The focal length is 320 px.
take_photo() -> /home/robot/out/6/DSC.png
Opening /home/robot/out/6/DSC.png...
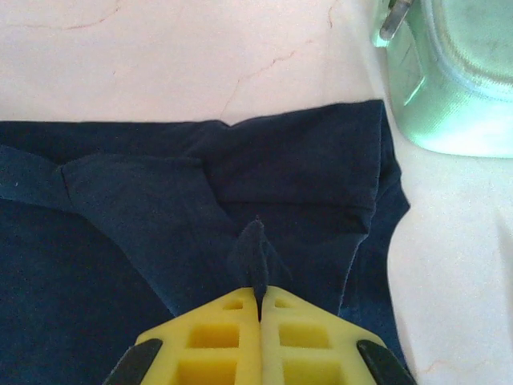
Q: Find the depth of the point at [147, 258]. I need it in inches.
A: 8.7 in
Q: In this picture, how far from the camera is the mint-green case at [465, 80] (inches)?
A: 6.9 in
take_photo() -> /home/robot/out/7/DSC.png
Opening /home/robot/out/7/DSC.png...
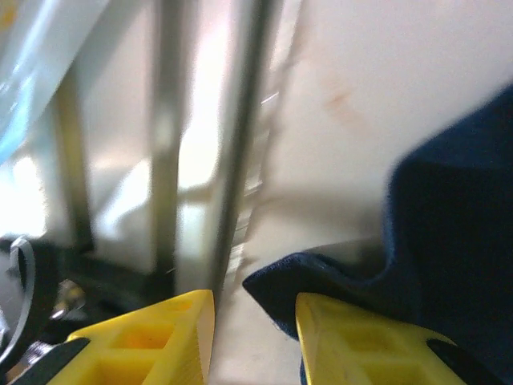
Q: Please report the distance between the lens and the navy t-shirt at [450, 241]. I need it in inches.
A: 2.6 in
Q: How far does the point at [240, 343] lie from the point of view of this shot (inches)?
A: 4.3 in
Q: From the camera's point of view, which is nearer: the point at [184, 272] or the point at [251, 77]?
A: The point at [251, 77]
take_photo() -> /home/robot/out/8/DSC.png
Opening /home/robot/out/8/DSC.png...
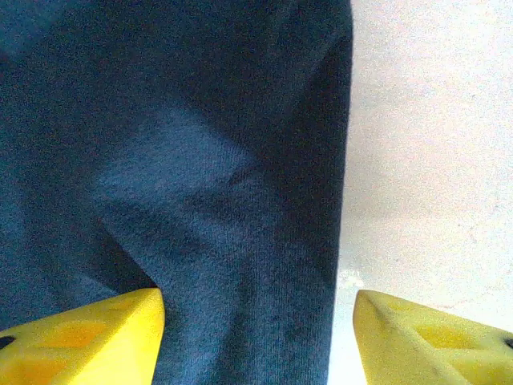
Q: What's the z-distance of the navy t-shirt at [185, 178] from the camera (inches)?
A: 4.0 in
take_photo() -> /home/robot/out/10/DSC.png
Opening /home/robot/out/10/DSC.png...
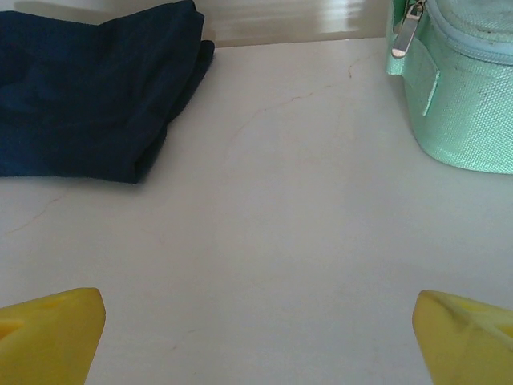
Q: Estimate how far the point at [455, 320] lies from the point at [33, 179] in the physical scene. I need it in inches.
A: 12.8 in
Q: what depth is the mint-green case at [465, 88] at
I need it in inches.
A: 7.1 in
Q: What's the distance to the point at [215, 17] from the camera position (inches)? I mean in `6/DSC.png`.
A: 12.2 in
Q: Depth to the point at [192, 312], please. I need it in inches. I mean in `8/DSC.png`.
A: 4.1 in
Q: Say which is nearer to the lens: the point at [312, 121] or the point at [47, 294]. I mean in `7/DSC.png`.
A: The point at [312, 121]
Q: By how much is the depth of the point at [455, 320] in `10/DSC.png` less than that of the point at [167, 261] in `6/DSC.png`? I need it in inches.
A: 5.6 in
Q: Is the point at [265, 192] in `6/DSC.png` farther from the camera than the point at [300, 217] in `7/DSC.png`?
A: Yes
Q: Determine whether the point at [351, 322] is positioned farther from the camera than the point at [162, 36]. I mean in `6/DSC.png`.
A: No
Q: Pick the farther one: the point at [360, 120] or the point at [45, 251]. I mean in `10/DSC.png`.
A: The point at [360, 120]
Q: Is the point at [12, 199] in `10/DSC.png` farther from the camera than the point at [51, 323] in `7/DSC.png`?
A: Yes
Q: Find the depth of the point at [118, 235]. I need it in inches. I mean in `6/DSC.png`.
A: 9.1 in
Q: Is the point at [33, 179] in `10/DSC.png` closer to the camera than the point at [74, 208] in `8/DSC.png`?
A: No
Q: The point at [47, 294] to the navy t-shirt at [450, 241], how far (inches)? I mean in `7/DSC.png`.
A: 5.3 in
